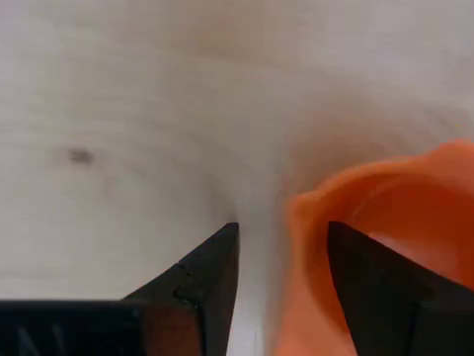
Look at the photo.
How far is the orange measuring cup displaced sideways from the gripper fingers?
[a] 5.6cm to the right [b] 5.6cm to the left
[a]
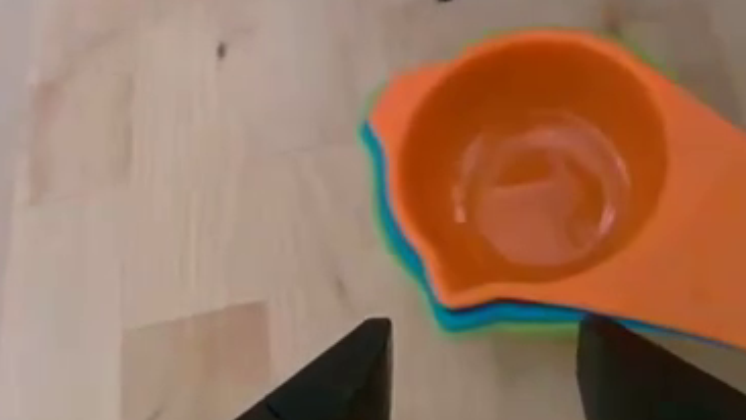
How far is the orange cup displaced sideways from the gripper fingers?
[a] 2.6cm to the left [b] 2.6cm to the right
[b]
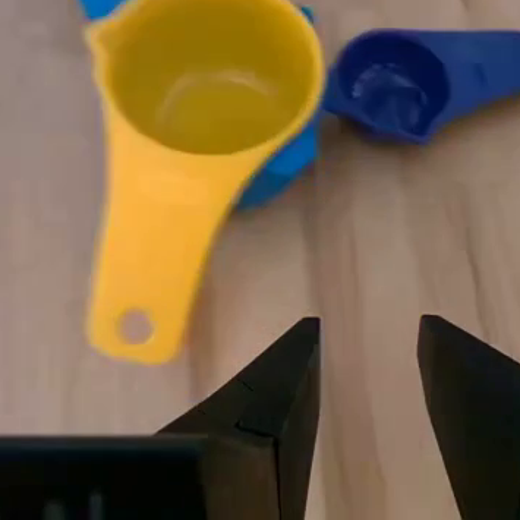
How far is the yellow handle at (173, 189) displaced sideways from the gripper fingers?
[a] 5.9cm to the left [b] 5.9cm to the right
[a]
